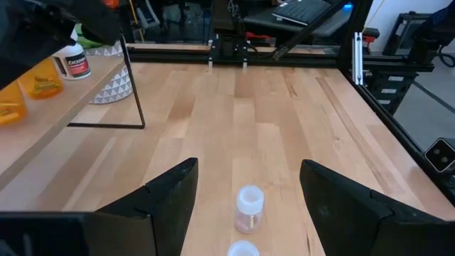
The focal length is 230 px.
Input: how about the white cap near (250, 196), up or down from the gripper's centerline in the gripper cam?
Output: Down
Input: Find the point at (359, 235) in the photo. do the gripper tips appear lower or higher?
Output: Higher
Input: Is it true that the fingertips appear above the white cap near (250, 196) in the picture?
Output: Yes
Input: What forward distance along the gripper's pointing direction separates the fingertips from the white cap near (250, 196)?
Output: About 13.9cm
